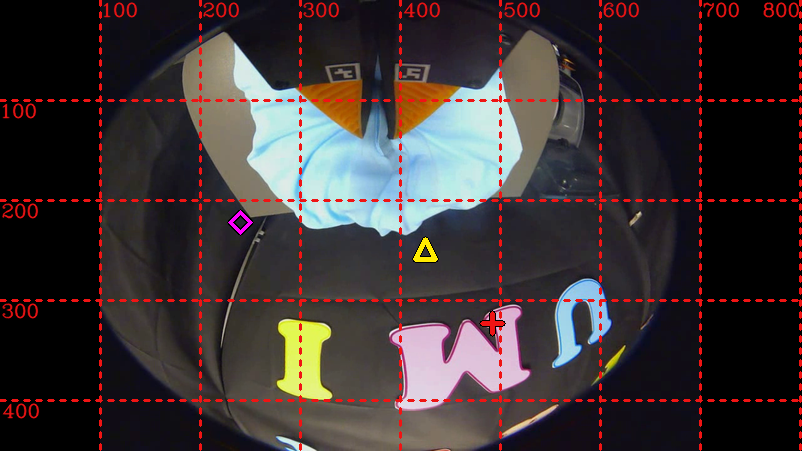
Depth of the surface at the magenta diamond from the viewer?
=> 56.8 cm
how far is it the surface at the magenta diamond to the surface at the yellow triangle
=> 64.3 cm
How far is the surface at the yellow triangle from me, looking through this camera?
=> 57.2 cm
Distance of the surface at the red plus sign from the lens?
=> 42.6 cm
